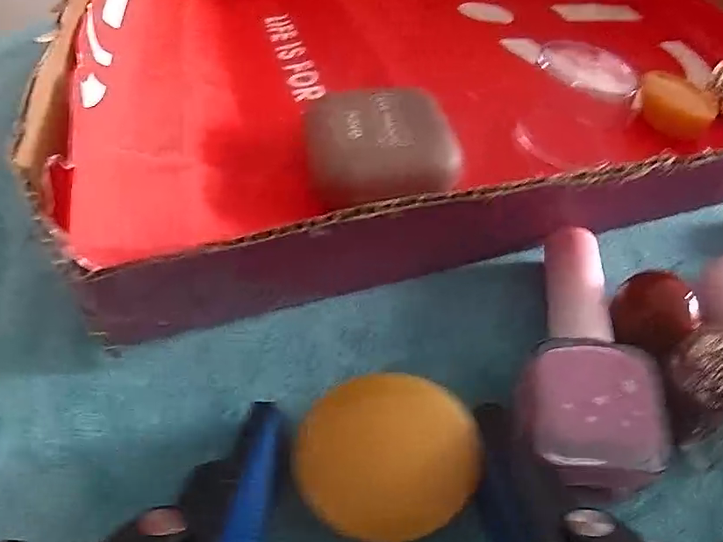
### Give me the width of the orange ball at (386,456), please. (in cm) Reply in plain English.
In reality, the orange ball at (386,456) is 3.8 centimeters wide.

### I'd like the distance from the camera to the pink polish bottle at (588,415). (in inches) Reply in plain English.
In camera coordinates, the pink polish bottle at (588,415) has a depth of 4.2 inches.

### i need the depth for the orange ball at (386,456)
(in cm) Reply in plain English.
Seen from the camera, the orange ball at (386,456) lies at a depth of 9.8 centimeters.

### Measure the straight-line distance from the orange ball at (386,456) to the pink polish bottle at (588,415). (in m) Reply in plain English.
The segment joining the orange ball at (386,456) and the pink polish bottle at (588,415) has a length of 0.045 meters.

